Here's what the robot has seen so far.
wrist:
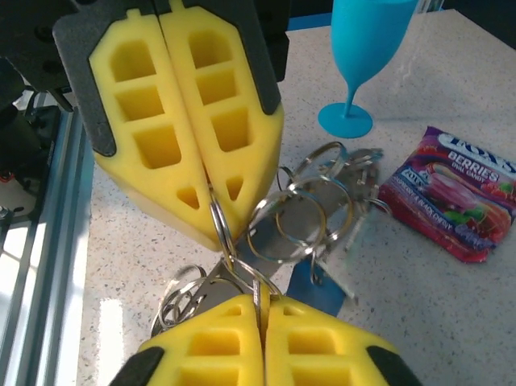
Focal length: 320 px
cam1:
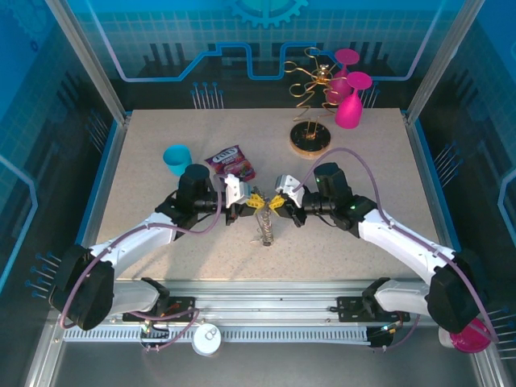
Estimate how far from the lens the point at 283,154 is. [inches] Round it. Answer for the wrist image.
16 in

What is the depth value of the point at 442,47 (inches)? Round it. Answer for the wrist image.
22 in

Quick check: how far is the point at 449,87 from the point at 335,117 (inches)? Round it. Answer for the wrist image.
8 in

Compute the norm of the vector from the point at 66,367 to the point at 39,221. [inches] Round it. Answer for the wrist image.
6 in

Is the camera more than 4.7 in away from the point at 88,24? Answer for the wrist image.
nope

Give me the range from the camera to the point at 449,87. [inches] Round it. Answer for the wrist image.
19 in

